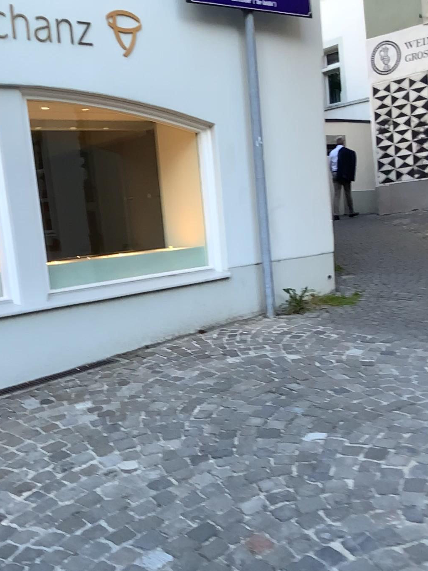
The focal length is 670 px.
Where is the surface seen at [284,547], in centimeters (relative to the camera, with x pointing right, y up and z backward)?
(23, -87, -222)

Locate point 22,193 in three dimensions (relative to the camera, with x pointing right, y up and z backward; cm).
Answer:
(-121, 58, -421)

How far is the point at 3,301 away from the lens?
418cm

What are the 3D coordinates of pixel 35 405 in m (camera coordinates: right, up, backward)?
(-1.02, -0.69, -3.80)

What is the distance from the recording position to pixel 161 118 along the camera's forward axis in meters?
4.91

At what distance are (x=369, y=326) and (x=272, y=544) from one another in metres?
2.75

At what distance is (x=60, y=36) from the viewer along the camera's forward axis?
4.33 metres

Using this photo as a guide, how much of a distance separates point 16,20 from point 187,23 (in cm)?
134

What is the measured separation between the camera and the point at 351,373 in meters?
3.83

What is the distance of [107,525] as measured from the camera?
2.47 m

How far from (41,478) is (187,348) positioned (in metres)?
1.92

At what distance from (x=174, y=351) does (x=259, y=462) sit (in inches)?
73.4

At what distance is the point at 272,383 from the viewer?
380 cm

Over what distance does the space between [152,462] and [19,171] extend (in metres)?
2.16

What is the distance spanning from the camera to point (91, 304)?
14.9 feet

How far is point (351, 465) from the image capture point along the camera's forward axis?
270 cm

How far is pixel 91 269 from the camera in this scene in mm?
4779

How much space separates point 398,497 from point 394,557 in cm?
35
